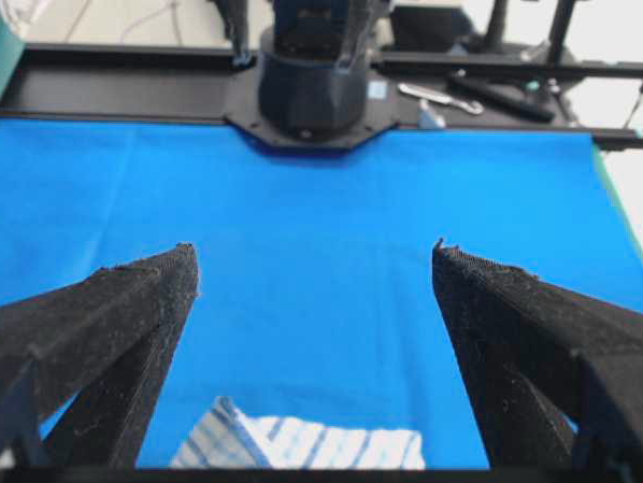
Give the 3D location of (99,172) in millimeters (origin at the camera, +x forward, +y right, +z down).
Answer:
(722, -236, -73)

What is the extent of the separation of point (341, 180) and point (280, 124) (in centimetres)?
10.7

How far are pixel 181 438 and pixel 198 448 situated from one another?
7.6cm

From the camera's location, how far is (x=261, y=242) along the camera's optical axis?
654mm

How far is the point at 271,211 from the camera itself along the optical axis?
68.8 centimetres

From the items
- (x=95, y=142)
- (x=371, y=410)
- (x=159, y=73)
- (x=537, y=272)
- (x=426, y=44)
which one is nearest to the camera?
(x=371, y=410)

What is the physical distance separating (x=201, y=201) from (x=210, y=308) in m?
0.147

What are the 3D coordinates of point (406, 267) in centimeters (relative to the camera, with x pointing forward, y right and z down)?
(63.6, 7.9, 2.4)

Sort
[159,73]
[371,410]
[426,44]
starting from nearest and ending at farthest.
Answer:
[371,410] → [159,73] → [426,44]

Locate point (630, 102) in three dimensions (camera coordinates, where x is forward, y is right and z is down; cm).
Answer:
(89.9, 40.3, -18.1)

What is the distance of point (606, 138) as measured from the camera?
80.6cm

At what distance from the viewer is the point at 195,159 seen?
74.4cm

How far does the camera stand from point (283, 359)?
1.806 feet

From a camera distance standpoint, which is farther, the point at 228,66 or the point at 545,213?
the point at 228,66

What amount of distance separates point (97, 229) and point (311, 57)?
0.291 metres

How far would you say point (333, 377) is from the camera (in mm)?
539

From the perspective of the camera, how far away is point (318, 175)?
73.4cm

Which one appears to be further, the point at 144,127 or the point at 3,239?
the point at 144,127

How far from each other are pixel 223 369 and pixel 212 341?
30 millimetres

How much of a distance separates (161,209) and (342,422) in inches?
11.76

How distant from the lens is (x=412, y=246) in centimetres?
65.7

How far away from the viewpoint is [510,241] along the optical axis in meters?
0.669

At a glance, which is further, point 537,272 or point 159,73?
point 159,73
